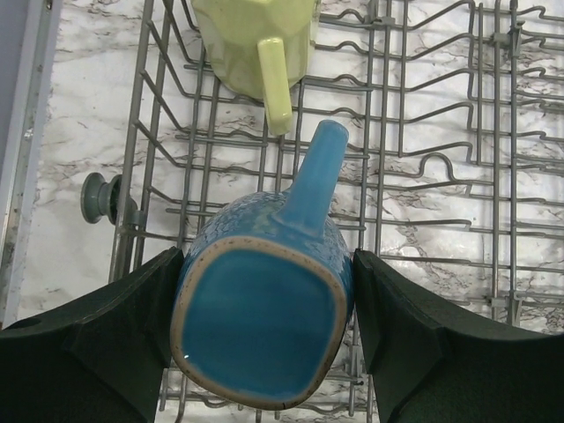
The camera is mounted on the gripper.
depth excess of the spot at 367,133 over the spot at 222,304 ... 18.2 centimetres.
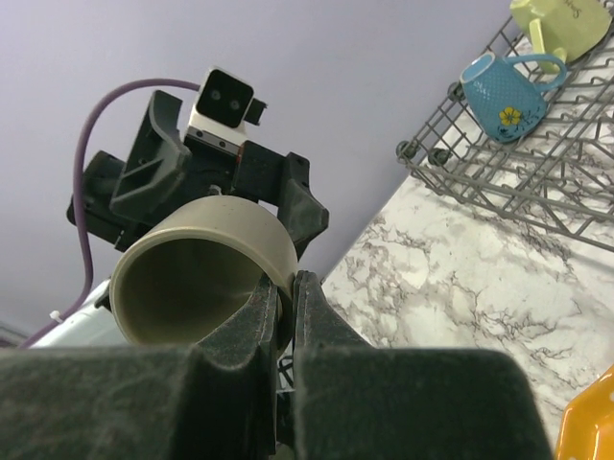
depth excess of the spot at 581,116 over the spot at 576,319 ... 11.6 centimetres.
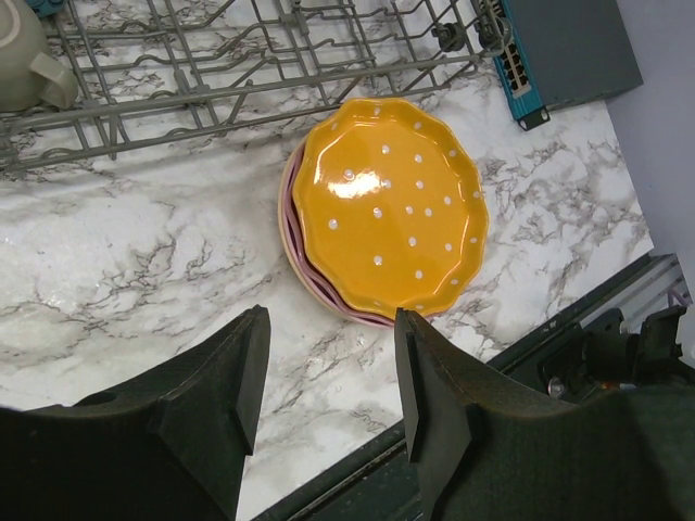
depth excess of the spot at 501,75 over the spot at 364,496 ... 18.1 centimetres.
